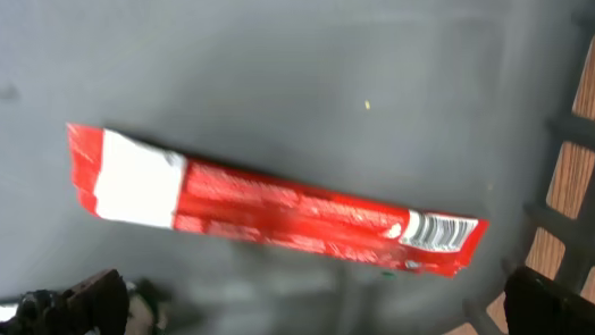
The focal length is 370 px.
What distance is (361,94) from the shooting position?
0.409 ft

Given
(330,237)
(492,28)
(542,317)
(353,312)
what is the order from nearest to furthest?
1. (542,317)
2. (492,28)
3. (330,237)
4. (353,312)

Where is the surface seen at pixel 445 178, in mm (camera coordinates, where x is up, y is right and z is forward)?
(-4, 58, 140)

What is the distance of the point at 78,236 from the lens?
138 millimetres

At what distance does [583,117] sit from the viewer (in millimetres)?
112

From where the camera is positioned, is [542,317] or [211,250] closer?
[542,317]

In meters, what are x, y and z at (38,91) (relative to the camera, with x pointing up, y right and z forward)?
(0.023, -0.079, 0.116)

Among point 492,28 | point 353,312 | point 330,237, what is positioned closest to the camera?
point 492,28

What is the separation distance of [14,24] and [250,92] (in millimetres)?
69

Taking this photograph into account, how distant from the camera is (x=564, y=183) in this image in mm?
121

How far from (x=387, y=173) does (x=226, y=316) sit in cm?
9.0

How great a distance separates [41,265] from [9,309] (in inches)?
0.84

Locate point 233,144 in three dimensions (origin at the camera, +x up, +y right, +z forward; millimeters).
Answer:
(8, -22, 128)

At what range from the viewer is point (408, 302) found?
6.33 inches

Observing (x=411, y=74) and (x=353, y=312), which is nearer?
(x=411, y=74)

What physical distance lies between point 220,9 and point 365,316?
0.446 ft

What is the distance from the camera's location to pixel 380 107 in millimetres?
127

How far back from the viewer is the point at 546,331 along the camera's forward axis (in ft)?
0.236

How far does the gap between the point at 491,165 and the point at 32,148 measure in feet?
0.529

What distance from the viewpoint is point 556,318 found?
2.76 inches

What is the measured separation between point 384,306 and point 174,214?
97 millimetres

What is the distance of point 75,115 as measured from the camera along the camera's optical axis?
120 mm

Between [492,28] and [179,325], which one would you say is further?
[179,325]
